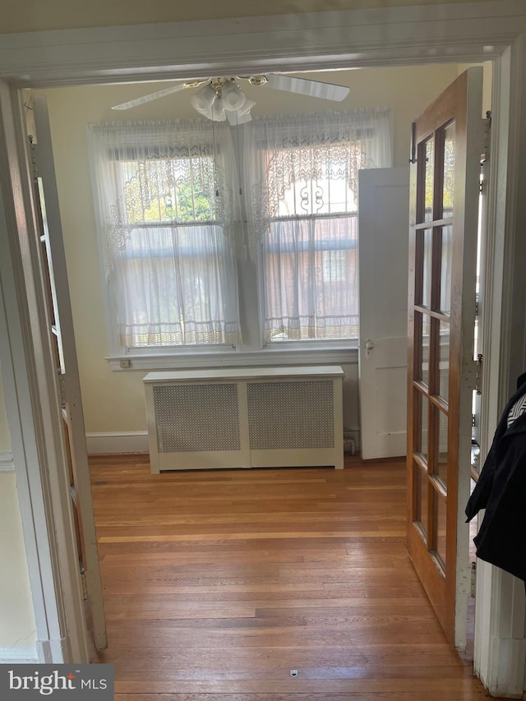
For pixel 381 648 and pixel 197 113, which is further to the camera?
pixel 197 113

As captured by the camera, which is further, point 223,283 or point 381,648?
point 223,283

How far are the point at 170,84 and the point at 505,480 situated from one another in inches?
138

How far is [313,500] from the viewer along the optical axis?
10.3ft

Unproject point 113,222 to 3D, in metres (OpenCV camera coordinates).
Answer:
(-1.18, -1.01, 3.68)

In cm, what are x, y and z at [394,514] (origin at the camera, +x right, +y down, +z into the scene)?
(81, 102, 290)

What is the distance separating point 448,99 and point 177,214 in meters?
2.38

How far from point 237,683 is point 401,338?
95.1 inches

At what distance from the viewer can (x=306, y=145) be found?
351 cm

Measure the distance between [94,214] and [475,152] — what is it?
3.02 metres

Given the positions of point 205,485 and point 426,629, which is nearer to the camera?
point 426,629

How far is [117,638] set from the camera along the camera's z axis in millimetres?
2021

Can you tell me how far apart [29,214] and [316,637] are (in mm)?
1985

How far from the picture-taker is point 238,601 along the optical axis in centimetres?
221

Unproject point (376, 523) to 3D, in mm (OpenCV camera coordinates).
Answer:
(677, 1039, 2812)

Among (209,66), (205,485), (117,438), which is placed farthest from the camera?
(117,438)

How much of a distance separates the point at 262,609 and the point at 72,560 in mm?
900

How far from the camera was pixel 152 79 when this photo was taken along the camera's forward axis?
59.1 inches

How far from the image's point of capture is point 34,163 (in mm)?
1607

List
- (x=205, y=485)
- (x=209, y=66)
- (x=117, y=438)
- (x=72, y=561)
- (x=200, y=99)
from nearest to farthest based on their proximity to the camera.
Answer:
(x=209, y=66) < (x=72, y=561) < (x=200, y=99) < (x=205, y=485) < (x=117, y=438)

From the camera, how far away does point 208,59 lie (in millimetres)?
1414

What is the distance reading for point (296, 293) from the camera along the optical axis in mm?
3723

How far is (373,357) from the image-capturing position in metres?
3.48
